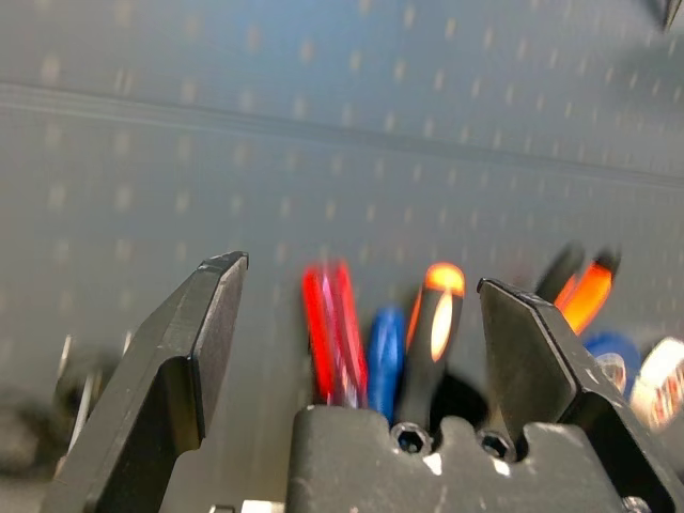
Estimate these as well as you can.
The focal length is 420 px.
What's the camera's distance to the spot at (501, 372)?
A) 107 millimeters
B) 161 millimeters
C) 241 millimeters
A)

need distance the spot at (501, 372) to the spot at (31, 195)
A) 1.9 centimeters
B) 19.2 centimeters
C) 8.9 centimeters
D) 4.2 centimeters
B)

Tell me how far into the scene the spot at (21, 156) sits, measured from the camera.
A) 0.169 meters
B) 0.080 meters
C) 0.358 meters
A)

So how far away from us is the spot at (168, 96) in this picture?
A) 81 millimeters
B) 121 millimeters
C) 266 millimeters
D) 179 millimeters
D)

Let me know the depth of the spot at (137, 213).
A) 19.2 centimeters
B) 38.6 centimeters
A)

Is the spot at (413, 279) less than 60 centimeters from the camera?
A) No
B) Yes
B)

